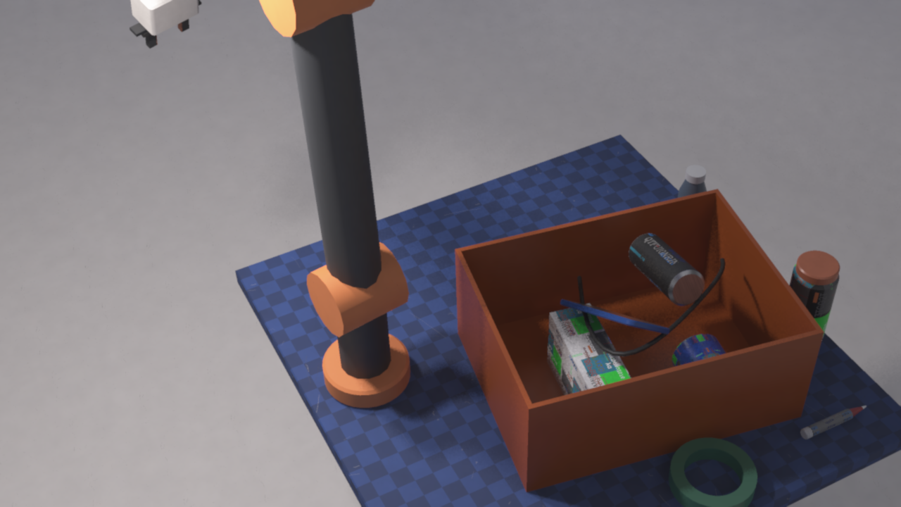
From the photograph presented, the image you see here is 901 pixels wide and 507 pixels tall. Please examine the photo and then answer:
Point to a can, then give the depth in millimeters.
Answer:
(666, 270), 1602 millimeters

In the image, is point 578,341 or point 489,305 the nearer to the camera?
point 578,341

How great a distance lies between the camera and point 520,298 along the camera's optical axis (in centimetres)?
175.5

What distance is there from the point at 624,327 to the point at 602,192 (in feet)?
1.02

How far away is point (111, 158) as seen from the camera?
3.55 meters

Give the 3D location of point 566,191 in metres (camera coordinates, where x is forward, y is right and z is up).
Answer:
(2.004, 0.195, 0.104)

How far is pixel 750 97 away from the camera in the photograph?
368.4 centimetres

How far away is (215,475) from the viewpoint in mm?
2694

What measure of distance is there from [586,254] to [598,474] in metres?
0.33

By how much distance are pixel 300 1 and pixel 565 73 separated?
2.63 metres

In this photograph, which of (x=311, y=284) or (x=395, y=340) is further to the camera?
(x=395, y=340)

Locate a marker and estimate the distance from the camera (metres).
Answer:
[830, 422], 1.616 metres

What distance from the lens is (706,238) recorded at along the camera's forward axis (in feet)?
5.88

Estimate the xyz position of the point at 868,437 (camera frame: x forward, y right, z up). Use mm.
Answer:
(1613, 565, -248)

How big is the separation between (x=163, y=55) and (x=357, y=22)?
25.71 inches

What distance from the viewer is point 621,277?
1.79 meters

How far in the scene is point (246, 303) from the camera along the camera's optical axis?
3091 millimetres

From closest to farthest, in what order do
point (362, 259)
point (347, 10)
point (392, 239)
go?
point (347, 10), point (362, 259), point (392, 239)

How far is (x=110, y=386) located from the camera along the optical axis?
2.90 m
